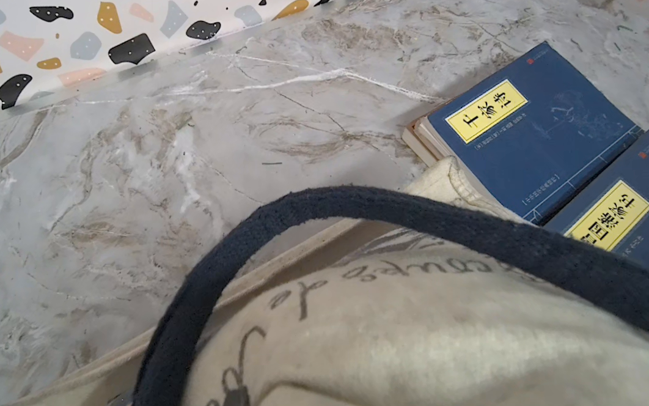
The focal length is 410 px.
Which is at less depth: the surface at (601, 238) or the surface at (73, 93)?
The surface at (601, 238) is nearer.

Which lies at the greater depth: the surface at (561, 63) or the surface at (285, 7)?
The farther one is the surface at (285, 7).

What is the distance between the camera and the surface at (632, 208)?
Somewhere near 40.2 centimeters.

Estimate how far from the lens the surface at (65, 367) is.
It's 30.6 centimeters away.

